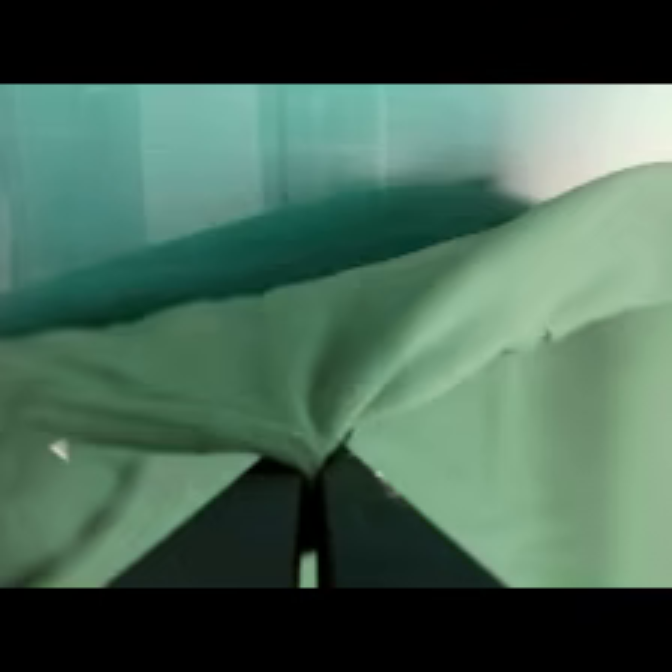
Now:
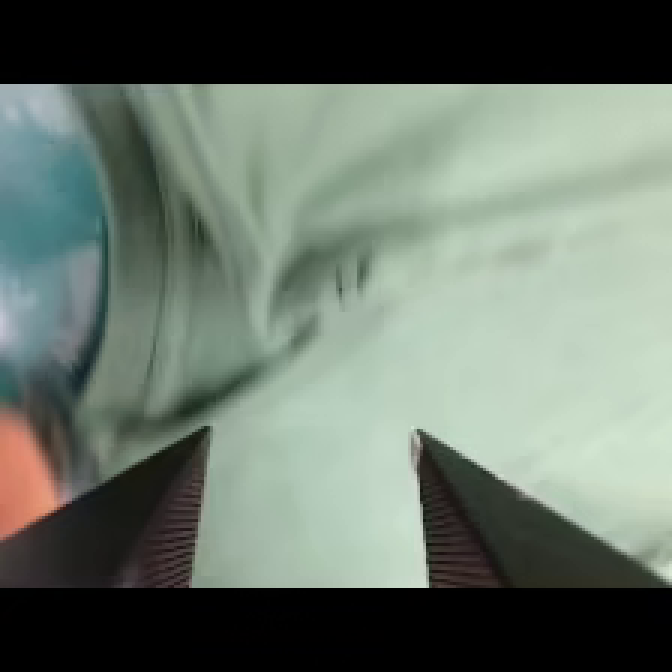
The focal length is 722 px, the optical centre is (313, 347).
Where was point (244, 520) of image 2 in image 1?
out of view
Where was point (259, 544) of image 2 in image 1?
out of view
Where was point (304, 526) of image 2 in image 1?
out of view
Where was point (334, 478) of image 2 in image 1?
out of view
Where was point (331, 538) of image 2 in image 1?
out of view
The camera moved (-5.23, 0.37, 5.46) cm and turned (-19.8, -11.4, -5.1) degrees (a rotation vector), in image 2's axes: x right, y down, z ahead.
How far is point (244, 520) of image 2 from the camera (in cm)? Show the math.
In image 1: out of view, so can't triangulate
Depth: about 30.9 cm
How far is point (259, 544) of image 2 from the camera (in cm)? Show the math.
In image 1: out of view, so can't triangulate
Depth: about 31.7 cm
